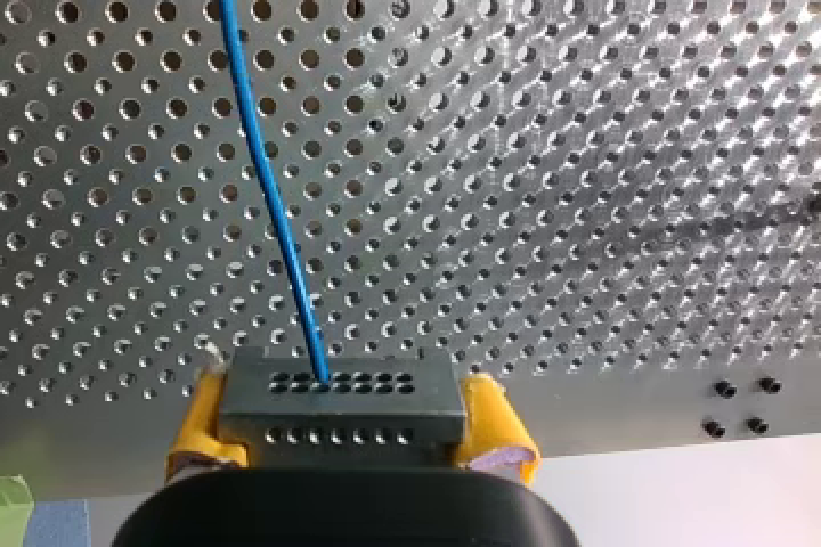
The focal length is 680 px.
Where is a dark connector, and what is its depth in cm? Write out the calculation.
Pixel: (338, 395)
Endpoints: (220, 406), (462, 415)
Span in the image = √((462 − 220)² + (415 − 406)²) = 242 px
Actual span ≈ 4.2 cm
Depth = focal length × actual span ÷ span in the image = 680 × 4.2 ÷ 242 = 11.8 cm
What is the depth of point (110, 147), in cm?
31.2
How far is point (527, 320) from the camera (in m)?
0.386
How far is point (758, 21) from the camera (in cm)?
32.6
